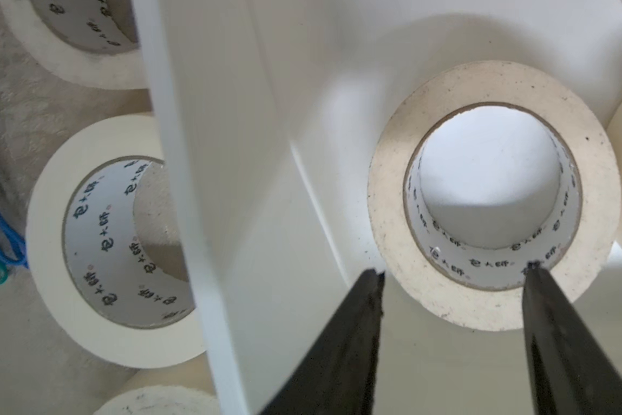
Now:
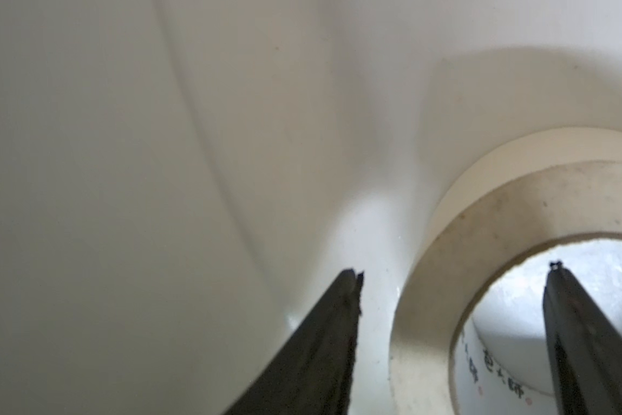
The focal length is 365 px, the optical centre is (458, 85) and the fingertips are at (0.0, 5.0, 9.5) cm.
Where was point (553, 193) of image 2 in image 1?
[452, 83]
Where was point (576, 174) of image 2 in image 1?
[464, 71]
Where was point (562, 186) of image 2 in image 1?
[457, 78]
